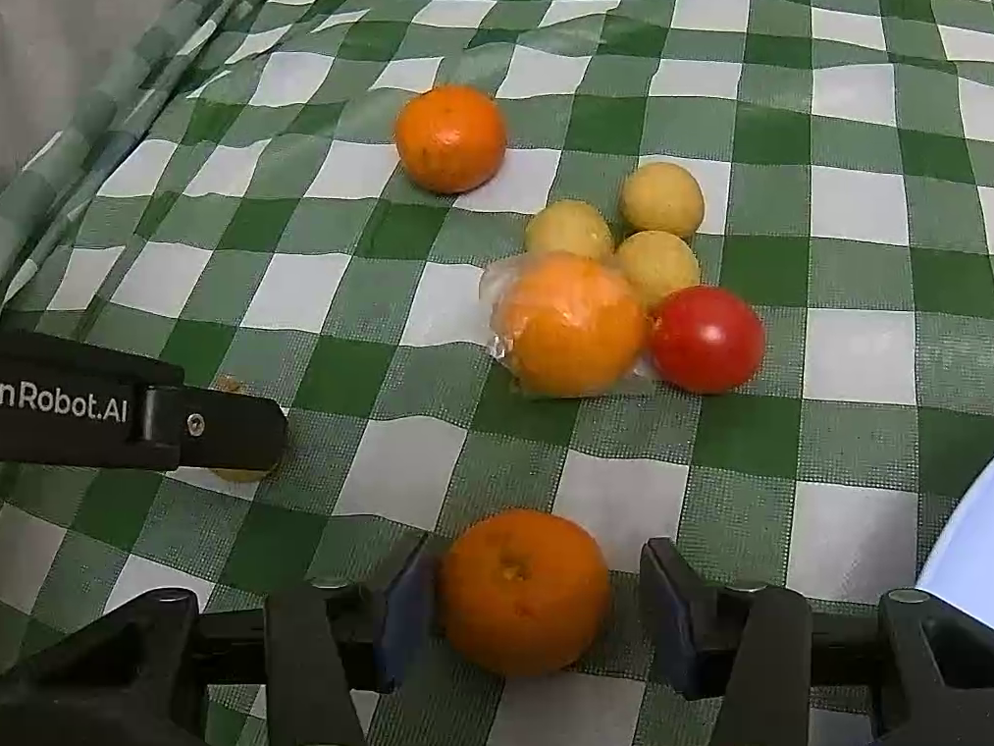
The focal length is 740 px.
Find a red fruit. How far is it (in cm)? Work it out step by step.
Location: (706, 339)
Endpoints: (650, 339), (764, 339)
Apparent size = 764 - 650 = 114 px
True size ≈ 3.1 cm
Distance = focal length * true size / apparent size = 740 * 3.1 / 114 = 20.1 cm
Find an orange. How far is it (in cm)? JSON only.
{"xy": [526, 582], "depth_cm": 12.9}
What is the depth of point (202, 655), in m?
0.08
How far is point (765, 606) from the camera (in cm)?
8.9
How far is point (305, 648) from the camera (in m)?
0.08
